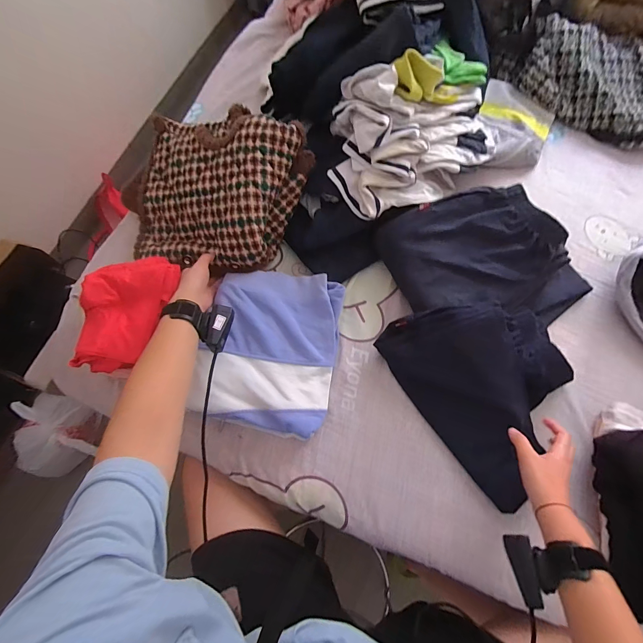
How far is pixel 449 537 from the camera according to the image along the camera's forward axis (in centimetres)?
50.9

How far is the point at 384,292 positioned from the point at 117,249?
1.895 ft

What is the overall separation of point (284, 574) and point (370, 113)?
2.449 feet

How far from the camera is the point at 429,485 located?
0.53 metres

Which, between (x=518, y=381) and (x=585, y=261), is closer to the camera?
(x=518, y=381)

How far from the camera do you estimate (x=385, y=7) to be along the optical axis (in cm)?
57.7

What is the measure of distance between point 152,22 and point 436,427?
199.8 centimetres

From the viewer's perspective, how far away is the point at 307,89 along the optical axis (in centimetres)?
65.4

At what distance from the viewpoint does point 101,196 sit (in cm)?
122.1

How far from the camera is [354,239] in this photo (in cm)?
62.4

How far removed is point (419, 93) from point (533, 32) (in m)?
0.49

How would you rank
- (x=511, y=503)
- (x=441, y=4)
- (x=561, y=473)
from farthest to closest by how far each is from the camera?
(x=441, y=4), (x=511, y=503), (x=561, y=473)

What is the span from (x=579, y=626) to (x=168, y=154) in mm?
896

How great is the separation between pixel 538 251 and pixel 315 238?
409 millimetres

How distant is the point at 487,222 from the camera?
60.1cm

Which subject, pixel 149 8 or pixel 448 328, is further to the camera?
pixel 149 8

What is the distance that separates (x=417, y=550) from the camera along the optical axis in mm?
504

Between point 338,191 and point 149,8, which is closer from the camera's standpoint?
point 338,191

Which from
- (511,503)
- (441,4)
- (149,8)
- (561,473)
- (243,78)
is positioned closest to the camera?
(561,473)

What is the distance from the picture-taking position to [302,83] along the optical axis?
0.65 m

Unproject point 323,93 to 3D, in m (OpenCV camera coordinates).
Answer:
(0.005, -0.470, 0.658)

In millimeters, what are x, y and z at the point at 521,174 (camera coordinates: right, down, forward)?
(459, -338, 734)

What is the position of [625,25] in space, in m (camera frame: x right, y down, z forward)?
(0.702, -0.684, 0.737)
